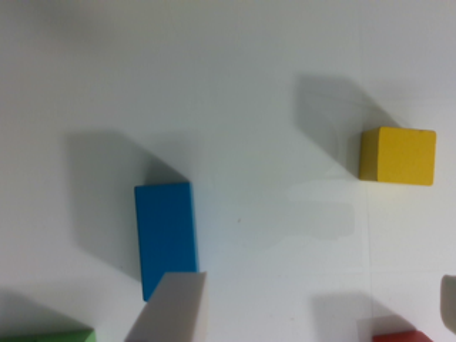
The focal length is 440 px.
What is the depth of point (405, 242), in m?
0.250
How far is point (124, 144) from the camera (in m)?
0.252
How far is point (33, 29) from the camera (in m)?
0.252
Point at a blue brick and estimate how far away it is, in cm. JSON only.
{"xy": [168, 250], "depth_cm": 22.5}
